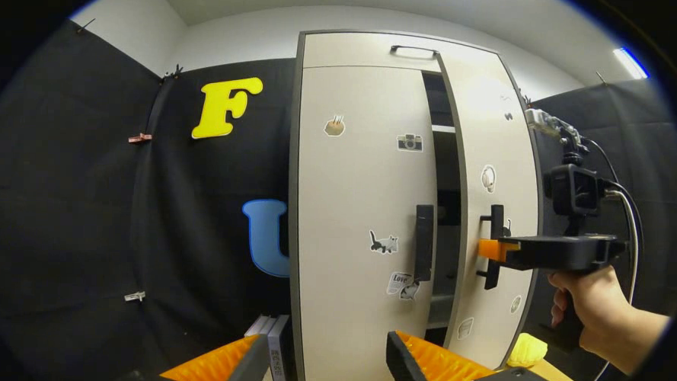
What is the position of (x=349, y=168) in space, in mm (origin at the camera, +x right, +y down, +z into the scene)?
(19, -47, 449)

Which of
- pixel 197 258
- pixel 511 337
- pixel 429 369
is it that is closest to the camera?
pixel 429 369

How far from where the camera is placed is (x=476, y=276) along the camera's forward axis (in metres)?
0.37

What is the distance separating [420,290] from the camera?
0.42 m

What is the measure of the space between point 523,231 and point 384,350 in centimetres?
41.8

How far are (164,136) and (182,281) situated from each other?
0.67 metres

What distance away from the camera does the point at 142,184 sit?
75.9 centimetres

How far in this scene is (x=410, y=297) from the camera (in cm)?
42.3

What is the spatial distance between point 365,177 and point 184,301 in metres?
0.90

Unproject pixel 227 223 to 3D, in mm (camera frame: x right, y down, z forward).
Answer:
(-400, 125, 817)

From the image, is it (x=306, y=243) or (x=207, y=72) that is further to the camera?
(x=207, y=72)

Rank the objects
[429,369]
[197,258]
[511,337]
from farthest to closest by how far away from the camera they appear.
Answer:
[197,258], [511,337], [429,369]

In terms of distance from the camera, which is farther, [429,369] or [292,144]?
[292,144]

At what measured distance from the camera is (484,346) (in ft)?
1.21

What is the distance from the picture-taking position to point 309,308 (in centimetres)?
42.1

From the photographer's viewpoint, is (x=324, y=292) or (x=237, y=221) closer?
(x=324, y=292)

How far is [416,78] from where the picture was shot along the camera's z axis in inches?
18.69

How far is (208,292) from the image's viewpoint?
0.78m

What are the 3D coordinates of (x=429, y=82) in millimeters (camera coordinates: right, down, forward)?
(214, -300, 508)

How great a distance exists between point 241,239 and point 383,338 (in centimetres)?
61.6

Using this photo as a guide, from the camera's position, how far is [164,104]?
2.708 feet

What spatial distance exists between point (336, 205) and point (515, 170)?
37.9cm

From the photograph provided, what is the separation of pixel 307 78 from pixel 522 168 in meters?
0.50
